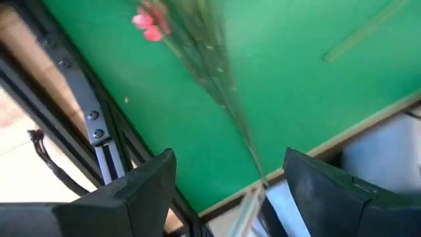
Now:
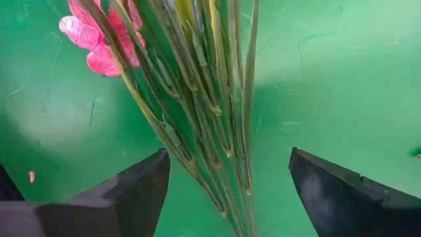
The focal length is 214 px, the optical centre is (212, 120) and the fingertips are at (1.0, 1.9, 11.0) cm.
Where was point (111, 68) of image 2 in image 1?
[158, 37]
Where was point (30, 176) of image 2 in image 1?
[125, 99]
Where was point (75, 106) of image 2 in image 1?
[143, 59]
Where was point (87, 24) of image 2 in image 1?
[144, 17]
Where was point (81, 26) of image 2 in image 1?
[142, 19]
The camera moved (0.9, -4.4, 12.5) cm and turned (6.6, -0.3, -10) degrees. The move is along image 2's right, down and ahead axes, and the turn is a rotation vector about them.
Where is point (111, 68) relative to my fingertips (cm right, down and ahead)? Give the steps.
In image 1: (158, 37)
Lens distortion: small
Corrected for the turn = (158, 37) rotated by (-6.6, 0.3, 10) degrees = (174, 57)
Shift in x = 174 - 111 = 63 px
Pixels from centre = 174 - 212 = -38 px
Depth = (focal length * move right - pixels from centre * move ahead) / shift = (214 * 0.9 - (-38) * 12.5) / 63 = (192.6 - (-475)) / 63 = 667.6 / 63 = 10.6 cm
Right of the camera = (x - centre x) * depth / focal length = (111 - 212) * 10.6 / 214 = -5.0 cm
Down from the camera = (y - centre y) * depth / focal length = (68 - 120) * 10.6 / 214 = -2.6 cm
From the fingertips = (right, down, depth) - fingertips = (-5.0, -2.6, 10.6) - (1.0, 1.9, 11.0) = (-6.0, -4.5, -0.4) cm
Between the fingers? no
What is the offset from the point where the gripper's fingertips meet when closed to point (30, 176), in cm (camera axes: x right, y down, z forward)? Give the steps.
In image 1: (125, 99)
Lens distortion: small
Corrected for the turn = (125, 99) rotated by (-6.6, 0.3, 10) degrees = (130, 109)
Shift in x = 130 - 30 = 100 px
Pixels from centre = 130 - 212 = -82 px
Depth = (focal length * move right - pixels from centre * move ahead) / shift = (214 * 0.9 - (-82) * 12.5) / 100 = (192.6 - (-1025)) / 100 = 1217.6 / 100 = 12.2 cm
Right of the camera = (x - centre x) * depth / focal length = (30 - 212) * 12.2 / 214 = -10.4 cm
Down from the camera = (y - centre y) * depth / focal length = (176 - 120) * 12.2 / 214 = 3.2 cm
From the fingertips = (right, down, depth) - fingertips = (-10.4, 3.2, 12.2) - (1.0, 1.9, 11.0) = (-11.4, 1.3, 1.2) cm
Between the fingers? no
